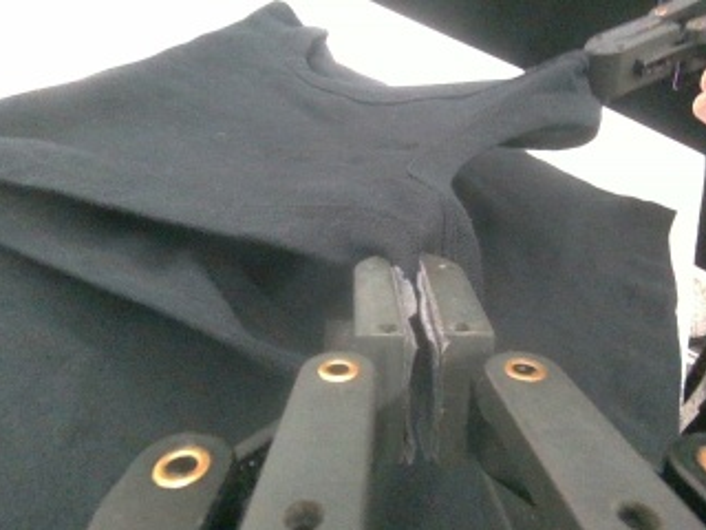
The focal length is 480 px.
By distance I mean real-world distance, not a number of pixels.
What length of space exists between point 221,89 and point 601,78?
7.85 inches

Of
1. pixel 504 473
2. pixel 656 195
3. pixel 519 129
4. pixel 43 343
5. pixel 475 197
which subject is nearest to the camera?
pixel 504 473

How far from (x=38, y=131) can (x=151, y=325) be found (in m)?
0.105

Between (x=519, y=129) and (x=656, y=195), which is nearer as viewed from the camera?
(x=519, y=129)

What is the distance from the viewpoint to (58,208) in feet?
0.655

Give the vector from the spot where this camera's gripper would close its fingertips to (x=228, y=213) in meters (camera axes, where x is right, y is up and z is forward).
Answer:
(-0.061, 0.027, 0.078)

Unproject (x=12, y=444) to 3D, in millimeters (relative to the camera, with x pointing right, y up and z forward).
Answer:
(-108, -57, 150)

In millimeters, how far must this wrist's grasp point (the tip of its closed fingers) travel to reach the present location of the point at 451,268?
13

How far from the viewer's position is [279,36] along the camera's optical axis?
1.033ft

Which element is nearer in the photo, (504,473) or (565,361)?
(504,473)

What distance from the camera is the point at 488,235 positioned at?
0.273 metres

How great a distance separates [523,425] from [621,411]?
18.2cm

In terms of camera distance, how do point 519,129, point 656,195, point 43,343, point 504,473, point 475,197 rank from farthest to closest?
point 656,195 → point 475,197 → point 519,129 → point 43,343 → point 504,473

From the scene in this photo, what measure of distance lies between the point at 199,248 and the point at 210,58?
14.5cm

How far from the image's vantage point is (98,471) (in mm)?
145

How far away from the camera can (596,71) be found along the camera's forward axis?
0.742 ft

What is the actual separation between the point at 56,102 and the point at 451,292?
22.1cm

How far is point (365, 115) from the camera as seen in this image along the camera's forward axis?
268mm

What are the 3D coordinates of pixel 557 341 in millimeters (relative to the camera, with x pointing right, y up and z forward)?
(99, -37, 230)

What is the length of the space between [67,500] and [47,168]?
0.127 m

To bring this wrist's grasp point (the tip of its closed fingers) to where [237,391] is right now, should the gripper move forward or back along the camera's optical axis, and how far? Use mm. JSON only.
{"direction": "forward", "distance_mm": 68}

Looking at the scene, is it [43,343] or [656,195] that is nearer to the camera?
[43,343]

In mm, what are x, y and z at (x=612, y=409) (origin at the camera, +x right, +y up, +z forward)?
(114, -64, 208)

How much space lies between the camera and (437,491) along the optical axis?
168 millimetres

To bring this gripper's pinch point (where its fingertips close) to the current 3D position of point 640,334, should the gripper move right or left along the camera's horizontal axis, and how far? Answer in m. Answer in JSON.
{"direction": "right", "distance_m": 0.136}

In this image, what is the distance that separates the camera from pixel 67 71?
29.9cm

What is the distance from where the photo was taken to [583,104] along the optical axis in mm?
221
